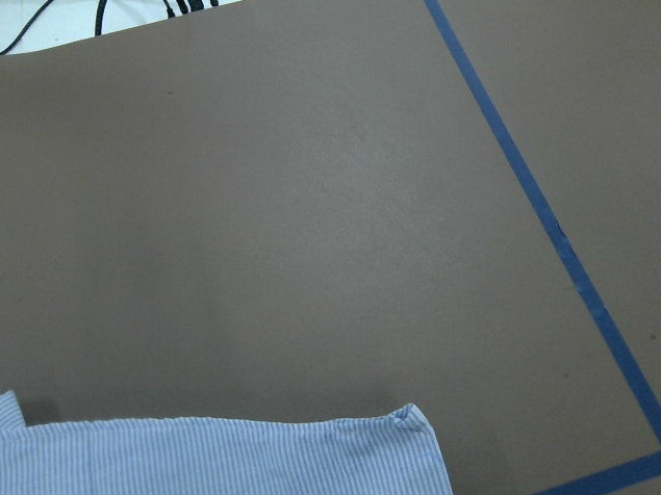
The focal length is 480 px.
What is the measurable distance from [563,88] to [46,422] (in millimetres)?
391

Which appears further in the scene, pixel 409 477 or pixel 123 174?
pixel 123 174

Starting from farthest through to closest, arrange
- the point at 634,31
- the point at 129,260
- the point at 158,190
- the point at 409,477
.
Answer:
the point at 634,31
the point at 158,190
the point at 129,260
the point at 409,477

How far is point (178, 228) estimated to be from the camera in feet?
1.016

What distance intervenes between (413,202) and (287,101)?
121 millimetres

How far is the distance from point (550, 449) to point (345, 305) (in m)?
0.129

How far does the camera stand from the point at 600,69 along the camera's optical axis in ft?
1.135

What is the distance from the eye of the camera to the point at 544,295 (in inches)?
10.91

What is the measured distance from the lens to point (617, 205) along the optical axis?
29.9 cm

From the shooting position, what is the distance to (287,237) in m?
0.302

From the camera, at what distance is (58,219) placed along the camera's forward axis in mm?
317

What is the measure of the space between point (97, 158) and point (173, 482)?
0.220m

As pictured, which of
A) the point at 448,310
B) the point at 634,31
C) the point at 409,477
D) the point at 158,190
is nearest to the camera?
the point at 409,477

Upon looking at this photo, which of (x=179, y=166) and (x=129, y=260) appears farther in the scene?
(x=179, y=166)

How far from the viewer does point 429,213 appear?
0.304 metres

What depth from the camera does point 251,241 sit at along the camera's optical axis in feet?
0.992

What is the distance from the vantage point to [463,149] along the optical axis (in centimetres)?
32.3

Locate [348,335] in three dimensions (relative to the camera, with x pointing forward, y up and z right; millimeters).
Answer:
(274, -50, 10)

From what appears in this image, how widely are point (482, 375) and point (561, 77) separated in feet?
0.742

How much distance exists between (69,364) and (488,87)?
327 millimetres

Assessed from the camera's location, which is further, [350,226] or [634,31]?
[634,31]

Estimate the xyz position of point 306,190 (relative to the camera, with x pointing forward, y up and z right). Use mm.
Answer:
(316, 37, -16)

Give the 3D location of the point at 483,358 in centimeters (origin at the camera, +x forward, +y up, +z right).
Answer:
(26.4, -6.1, 8.4)
